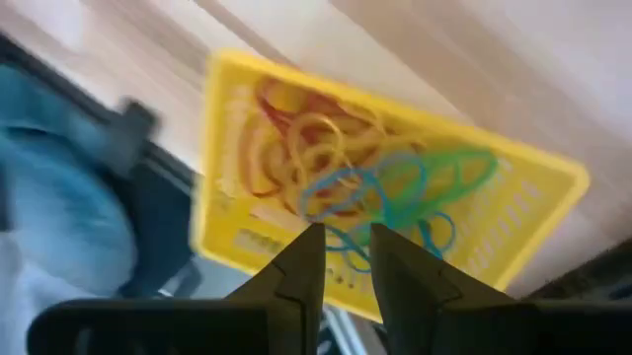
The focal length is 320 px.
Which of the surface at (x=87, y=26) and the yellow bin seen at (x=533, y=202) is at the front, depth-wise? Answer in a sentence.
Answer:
The yellow bin seen at (x=533, y=202) is nearer.
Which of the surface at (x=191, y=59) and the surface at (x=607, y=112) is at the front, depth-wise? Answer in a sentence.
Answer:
The surface at (x=607, y=112) is nearer.
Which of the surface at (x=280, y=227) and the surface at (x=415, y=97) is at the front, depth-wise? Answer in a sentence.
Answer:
The surface at (x=415, y=97) is nearer.
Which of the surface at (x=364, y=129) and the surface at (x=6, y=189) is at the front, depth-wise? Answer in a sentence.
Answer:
The surface at (x=364, y=129) is nearer.
